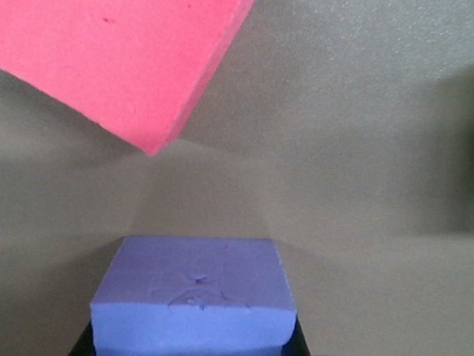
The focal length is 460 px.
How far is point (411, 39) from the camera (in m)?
0.17
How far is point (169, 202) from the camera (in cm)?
18.3
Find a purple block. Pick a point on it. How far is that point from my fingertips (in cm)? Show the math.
Where the fingertips would meet: pixel (194, 331), depth ≈ 16.4 cm
Purple block: pixel (194, 316), depth ≈ 12.5 cm
Forward = object depth − fingertip depth = 12.5 − 16.4 = -3.9 cm
Right of the fingertips ≈ 0.2 cm
Down from the fingertips ≈ -1.8 cm
Total distance = √(forward² + right² + down²) = √((-3.9)² + 0.2² + (-1.8)²) = 4.3 cm
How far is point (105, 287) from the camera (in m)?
0.13
